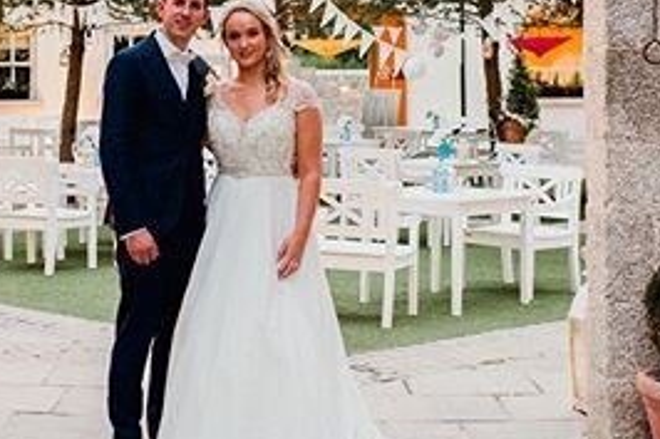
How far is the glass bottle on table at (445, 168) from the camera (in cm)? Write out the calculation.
Endpoints: (446, 137), (443, 192)
True size ~ 36.1 cm
Apparent size = sqrt((446 - 443)**2 + (192 - 137)**2) = 55 px
Focal length ~ 1390 px
Distance from the camera = focal length * true size / apparent size = 1390 * 36.1 / 55 = 912.3 cm
